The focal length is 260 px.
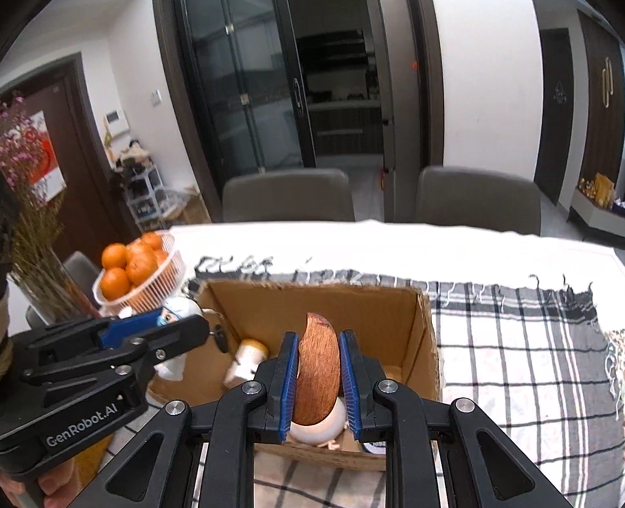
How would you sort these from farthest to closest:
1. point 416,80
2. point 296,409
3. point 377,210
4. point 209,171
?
point 377,210 → point 209,171 → point 416,80 → point 296,409

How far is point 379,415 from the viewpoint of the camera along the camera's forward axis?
6.6cm

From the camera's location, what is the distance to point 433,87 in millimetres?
933

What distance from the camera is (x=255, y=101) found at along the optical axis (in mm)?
1305

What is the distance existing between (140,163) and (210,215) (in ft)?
2.276

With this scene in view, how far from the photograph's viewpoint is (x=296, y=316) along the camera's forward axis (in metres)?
0.272

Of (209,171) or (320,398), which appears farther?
(209,171)

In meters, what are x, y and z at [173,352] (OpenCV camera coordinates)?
(-0.069, 0.047, 0.106)

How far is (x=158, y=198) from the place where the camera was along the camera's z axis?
159.5 cm

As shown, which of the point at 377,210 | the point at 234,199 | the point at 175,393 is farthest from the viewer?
the point at 377,210

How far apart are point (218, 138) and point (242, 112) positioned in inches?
10.40

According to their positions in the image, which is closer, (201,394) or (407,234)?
(201,394)

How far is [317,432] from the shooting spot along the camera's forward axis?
0.738 feet

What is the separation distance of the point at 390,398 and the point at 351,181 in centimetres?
265.9

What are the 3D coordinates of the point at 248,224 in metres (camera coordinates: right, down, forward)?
(-0.174, -0.083, 0.682)

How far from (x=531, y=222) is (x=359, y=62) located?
125.41 inches

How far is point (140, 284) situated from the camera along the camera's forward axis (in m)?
0.423

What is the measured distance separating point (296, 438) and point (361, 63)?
3625 mm

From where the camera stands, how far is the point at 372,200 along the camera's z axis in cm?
219.7

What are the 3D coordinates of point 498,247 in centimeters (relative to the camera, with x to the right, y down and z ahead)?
(40.5, -2.2, 45.0)

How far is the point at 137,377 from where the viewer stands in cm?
6.9

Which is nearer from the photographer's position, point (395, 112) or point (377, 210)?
point (395, 112)

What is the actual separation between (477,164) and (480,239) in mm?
913
